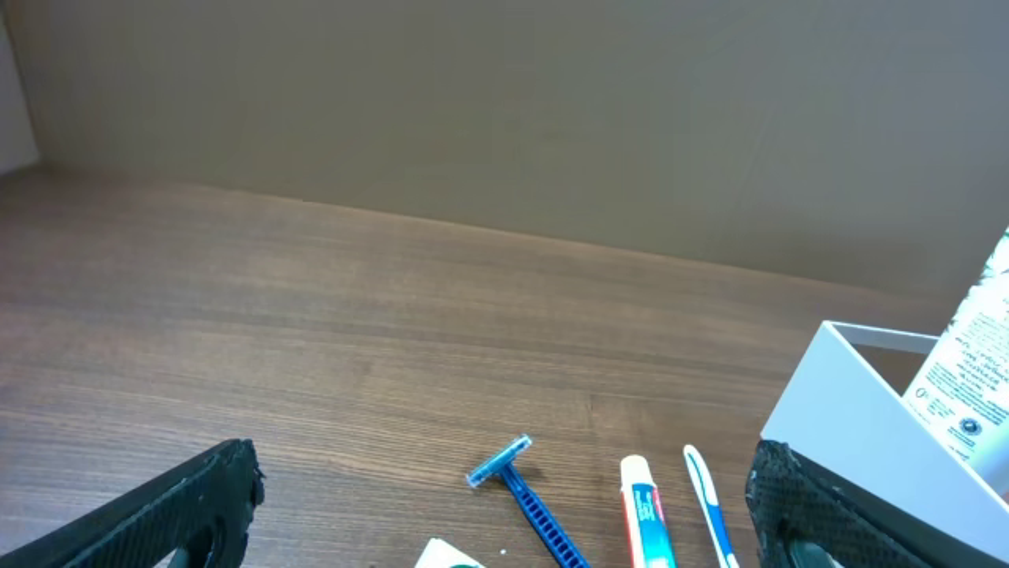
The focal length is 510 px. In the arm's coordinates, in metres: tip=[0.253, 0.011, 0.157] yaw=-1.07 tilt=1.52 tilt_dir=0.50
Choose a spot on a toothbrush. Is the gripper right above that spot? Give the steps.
Toothbrush: pixel (699, 472)
Going straight down, the gripper lands: below the image
Gap right in the image: about 0.148 m
Gap up in the image: about 0.155 m
Image right, in the arm's axes = (cos(yaw), sin(yaw)) = (cos(-1.07), sin(-1.07)) = (0.480, -0.877)
Image up, in the arm's axes = (-sin(yaw), cos(yaw)) = (0.877, 0.480)
Move = gap right * image right + gap up * image up = 0.148 * (0.480, -0.877) + 0.155 * (0.877, 0.480) = (0.207, -0.055) m
Goal = tip + move = (0.253, 0.011) + (0.207, -0.055) = (0.460, -0.044) m
Length of the move = sqrt(0.207^2 + (-0.055)^2) = 0.214 m
Lined up (within 0.02 m)? 0.214 >= 0.02, so no
